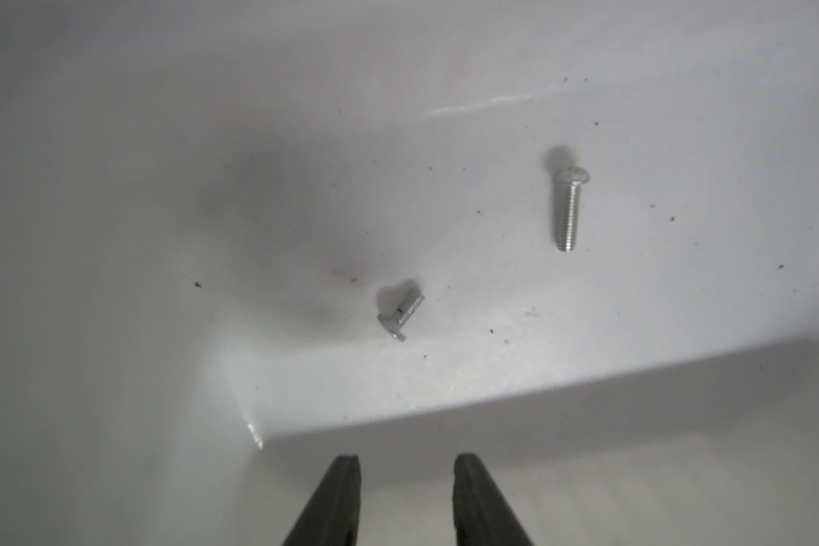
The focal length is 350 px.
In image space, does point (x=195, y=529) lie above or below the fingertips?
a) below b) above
a) below
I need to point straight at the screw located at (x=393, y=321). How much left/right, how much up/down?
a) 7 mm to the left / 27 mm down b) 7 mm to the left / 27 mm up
b) 7 mm to the left / 27 mm up
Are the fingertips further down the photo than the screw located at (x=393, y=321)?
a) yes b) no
a) yes
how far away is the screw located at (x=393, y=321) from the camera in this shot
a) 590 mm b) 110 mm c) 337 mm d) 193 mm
b) 110 mm
